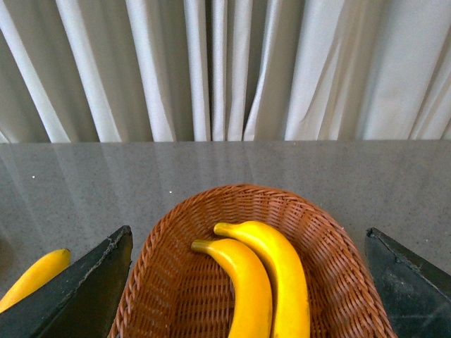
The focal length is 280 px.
Q: Quick one: depth of the basket at (177, 295)? (in millimeters) Roughly is fine.
A: 322
Q: Is the basket at (177, 295) left or right of the gripper, and by how much? (in millimeters) Roughly is fine. Use signs: + is left.
A: 63
Q: In the hand cam, gripper up or down to aim squarely at the basket at (177, 295)?
A: down
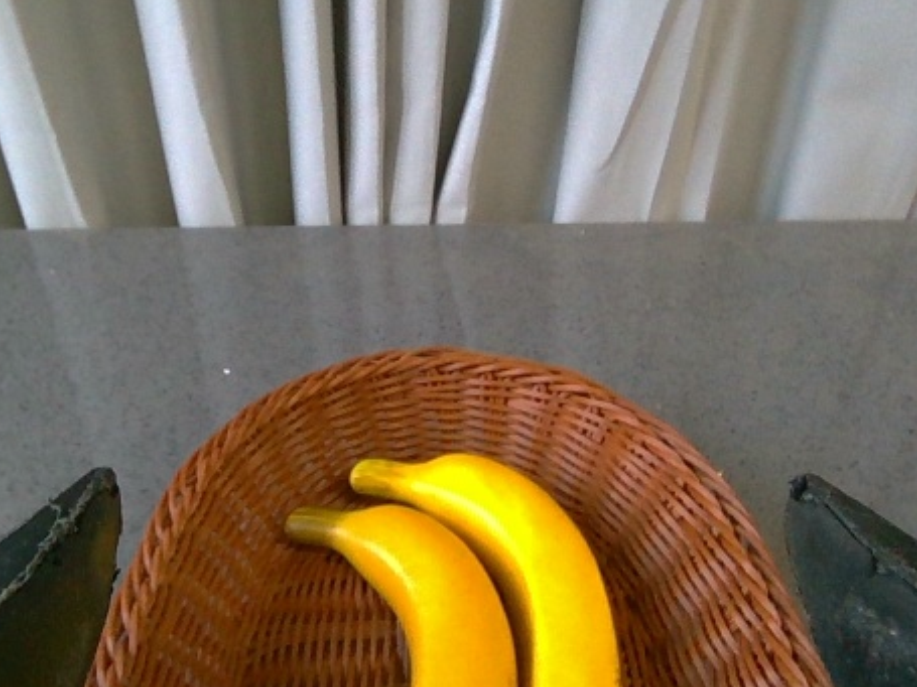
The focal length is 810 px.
Q: Quick one: depth of the basket at (250, 663)? (in millimeters) Roughly is fine.
A: 323
Q: Is the basket at (250, 663) left or right of the gripper, and by how much? (in millimeters) Roughly is fine. Count left as positive.
A: 63
Q: In the hand cam, gripper up or down to aim squarely at the basket at (250, 663)?
A: down
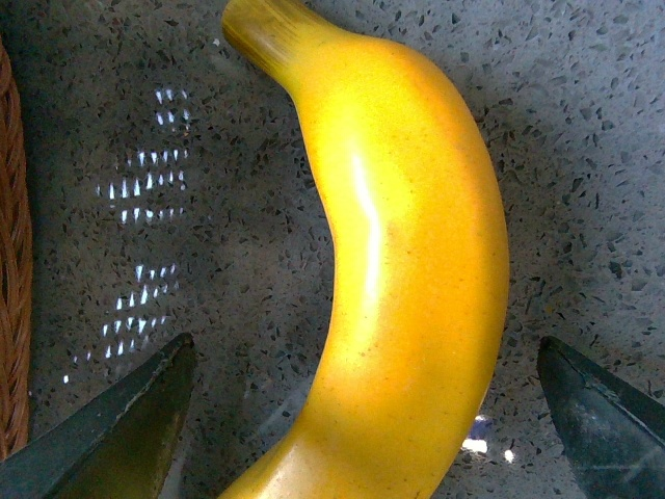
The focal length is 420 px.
Q: Quick one: depth of the basket at (15, 210)? (in millimeters) Roughly is fine.
A: 121
Q: Is the basket at (15, 210) left or right of the gripper, and by how much? (in millimeters) Roughly is fine. Positive means left.
A: 102
Q: In the hand cam, gripper up or down to aim squarely at the basket at (15, 210)?
A: up
